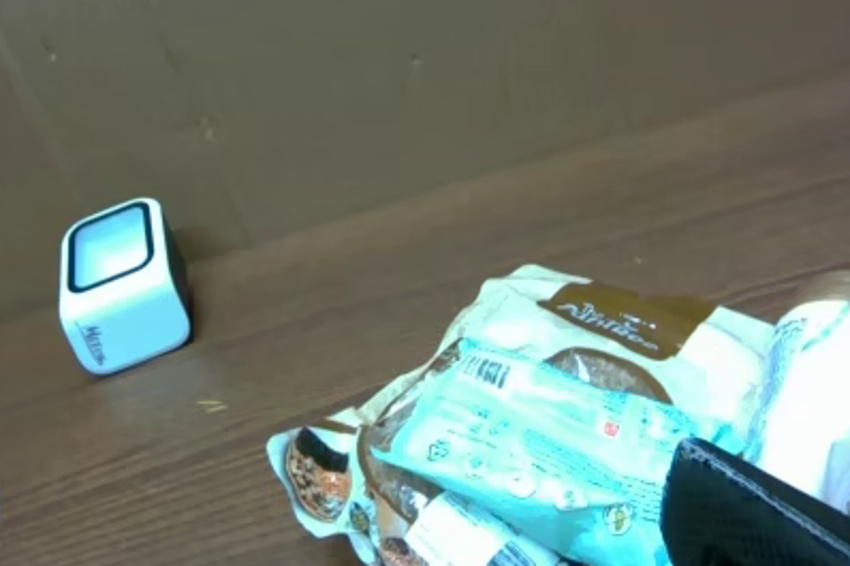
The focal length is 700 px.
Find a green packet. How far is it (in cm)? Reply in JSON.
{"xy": [552, 447], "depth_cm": 27.5}
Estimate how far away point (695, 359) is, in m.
0.321
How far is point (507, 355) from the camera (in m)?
0.314
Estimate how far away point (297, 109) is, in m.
0.604
